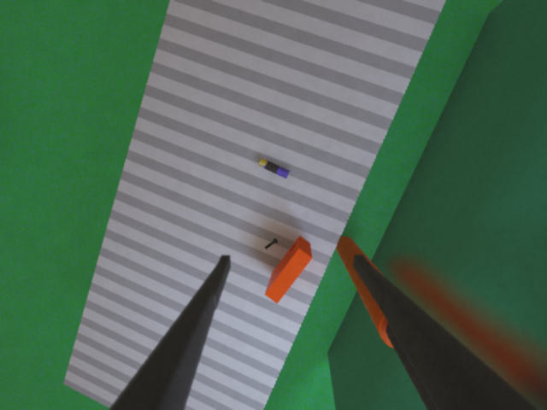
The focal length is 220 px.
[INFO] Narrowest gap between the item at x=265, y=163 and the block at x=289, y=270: 13cm
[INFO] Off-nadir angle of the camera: 9°
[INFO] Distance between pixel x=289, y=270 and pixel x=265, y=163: 22cm
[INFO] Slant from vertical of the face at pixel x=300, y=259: 90°
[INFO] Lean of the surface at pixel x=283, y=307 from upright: 90°
